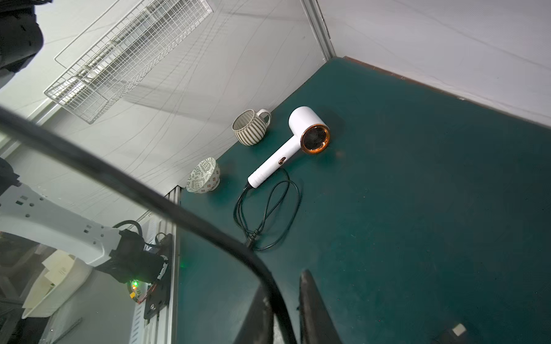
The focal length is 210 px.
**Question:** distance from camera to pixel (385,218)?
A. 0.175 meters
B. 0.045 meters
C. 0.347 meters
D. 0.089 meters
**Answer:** C. 0.347 meters

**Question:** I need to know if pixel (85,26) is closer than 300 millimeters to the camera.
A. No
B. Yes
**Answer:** A. No

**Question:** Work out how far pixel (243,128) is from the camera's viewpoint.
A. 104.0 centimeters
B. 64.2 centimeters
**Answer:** B. 64.2 centimeters

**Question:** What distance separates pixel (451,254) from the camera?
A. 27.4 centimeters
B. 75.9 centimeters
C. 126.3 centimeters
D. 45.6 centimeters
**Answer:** A. 27.4 centimeters

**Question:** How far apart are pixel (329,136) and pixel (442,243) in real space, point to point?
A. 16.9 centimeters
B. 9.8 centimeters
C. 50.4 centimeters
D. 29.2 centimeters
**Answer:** D. 29.2 centimeters

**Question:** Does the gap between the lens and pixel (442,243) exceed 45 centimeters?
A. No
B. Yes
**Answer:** A. No

